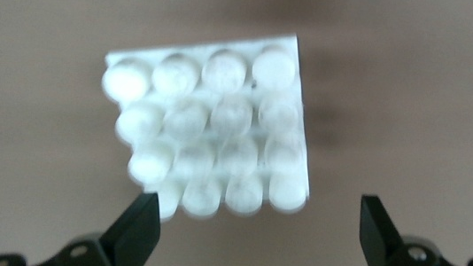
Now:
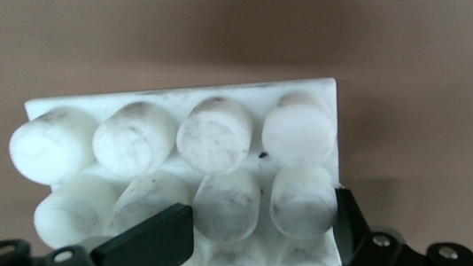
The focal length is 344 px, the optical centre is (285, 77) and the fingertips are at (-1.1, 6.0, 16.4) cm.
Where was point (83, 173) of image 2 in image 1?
[146, 96]
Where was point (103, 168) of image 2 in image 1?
[158, 92]
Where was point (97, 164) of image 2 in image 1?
[155, 90]
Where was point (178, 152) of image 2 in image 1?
[202, 81]
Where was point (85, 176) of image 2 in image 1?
[147, 98]
